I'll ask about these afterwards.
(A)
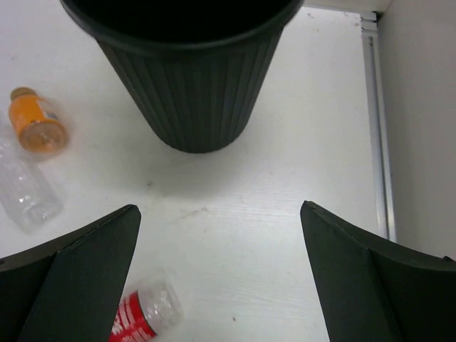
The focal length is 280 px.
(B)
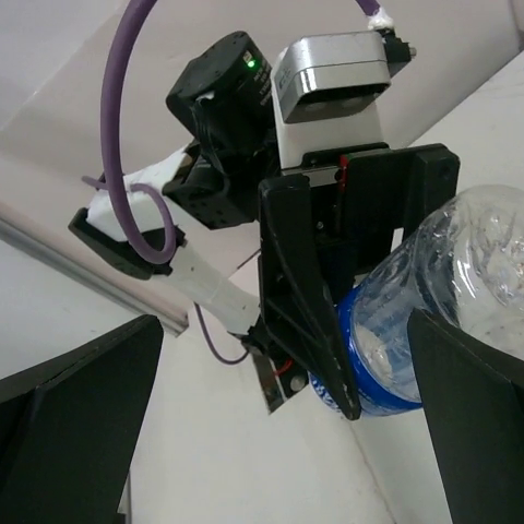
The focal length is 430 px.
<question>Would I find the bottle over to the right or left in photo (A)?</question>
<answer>Left</answer>
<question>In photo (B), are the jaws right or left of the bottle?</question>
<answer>Left</answer>
